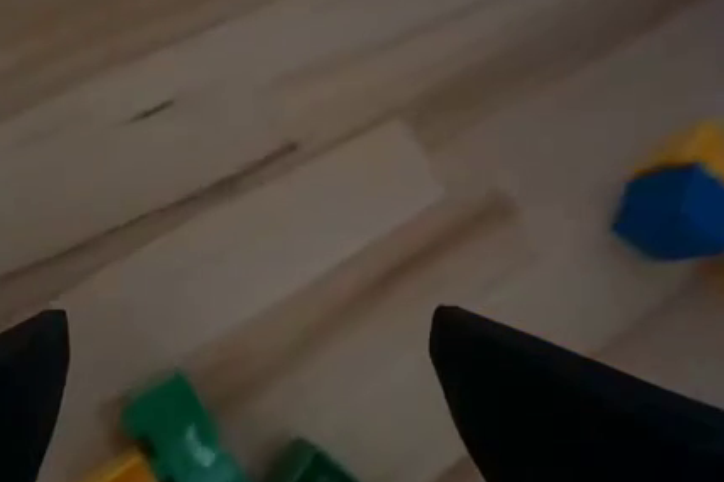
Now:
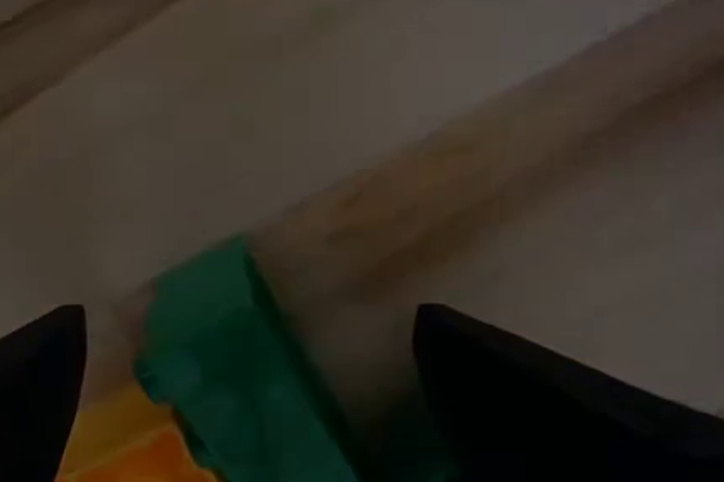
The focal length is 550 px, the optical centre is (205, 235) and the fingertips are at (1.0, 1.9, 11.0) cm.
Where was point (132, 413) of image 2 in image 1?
[111, 464]
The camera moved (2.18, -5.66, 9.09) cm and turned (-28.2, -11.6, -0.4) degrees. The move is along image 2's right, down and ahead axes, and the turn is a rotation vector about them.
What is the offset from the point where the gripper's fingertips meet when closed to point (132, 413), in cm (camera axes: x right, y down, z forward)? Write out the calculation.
In image 1: (111, 464)
Lens distortion: small
Without the rotation = (111, 464) rotated by (28.2, 11.6, 0.4) degrees = (228, 179)
Shift in y = 179 - 413 = -234 px
Pixels from centre = 179 - 235 = -56 px
Depth = (focal length × move down - pixels from centre × move ahead) / shift = (550 × (-5.66) - (-56) × 9.09) / (-234) = (-3113 - (-509.04)) / (-234) = -2603.96 / (-234) = 11.1 cm
Right of the camera = (x - centre x) × depth / focal length = (132 - 205) × 11.1 / 550 = -1.5 cm
Down from the camera = (y - centre y) × depth / focal length = (413 - 235) × 11.1 / 550 = 3.6 cm
From the fingertips = (right, down, depth) - fingertips = (-1.5, 3.6, 11.1) - (1.0, 1.9, 11.0) = (-2.5, 1.7, 0.1) cm
If I closed now, would that point be between the fingertips? maybe
